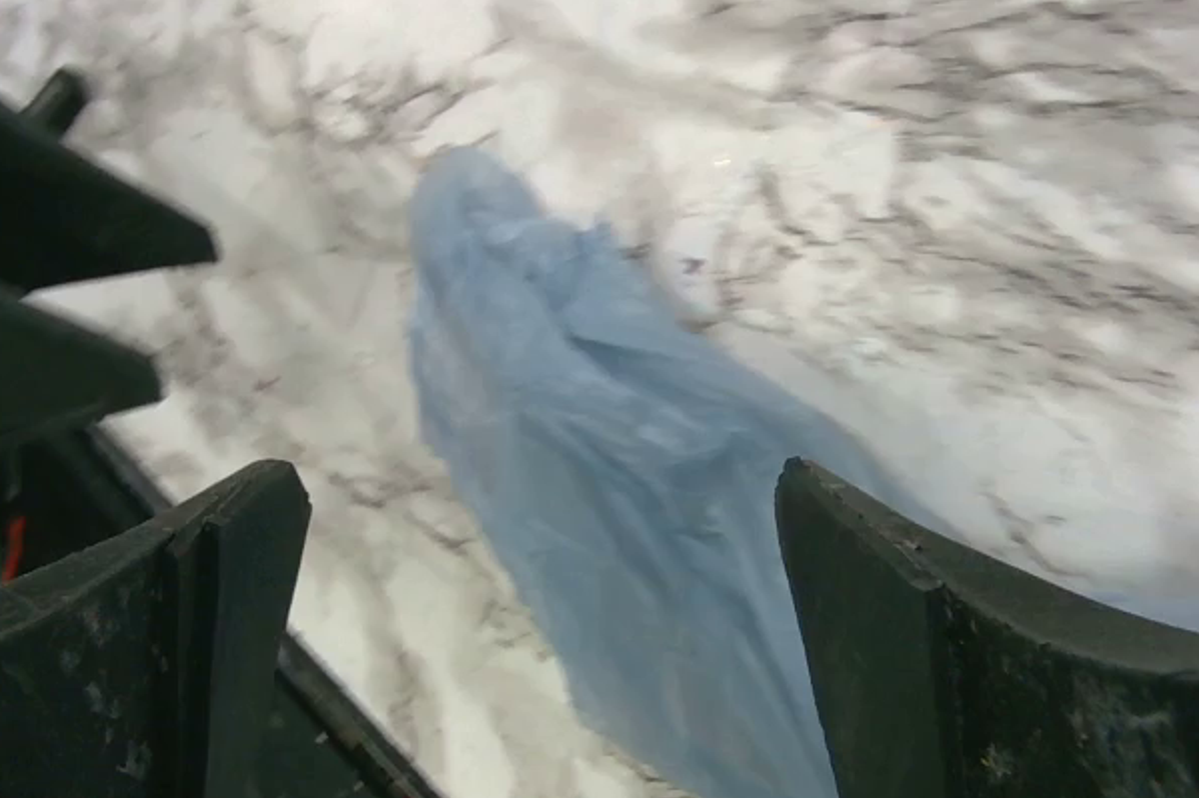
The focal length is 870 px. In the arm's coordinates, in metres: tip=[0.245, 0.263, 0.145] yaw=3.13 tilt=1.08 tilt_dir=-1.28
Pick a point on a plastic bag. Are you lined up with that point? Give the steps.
Plastic bag: pixel (613, 439)
Where the gripper would land if lowered straight down: (744, 480)
Gap right in the image ≈ -0.036 m
Gap up in the image ≈ 0.013 m
Image right, in the arm's axes = (cos(yaw), sin(yaw)) = (cos(3.13), sin(3.13)) = (-1.000, 0.012)
Image up, in the arm's axes = (-sin(yaw), cos(yaw)) = (-0.012, -1.000)
Move = gap right × image right + gap up × image up = -0.036 × (-1.000, 0.012) + 0.013 × (-0.012, -1.000) = (0.036, -0.013) m
Target = tip + move = (0.245, 0.263) + (0.036, -0.013) = (0.281, 0.250) m
Distance to move = √(0.036² + (-0.013)²) = 0.038 m
Lined up (within 0.02 m)? 0.038 ≥ 0.02, so no
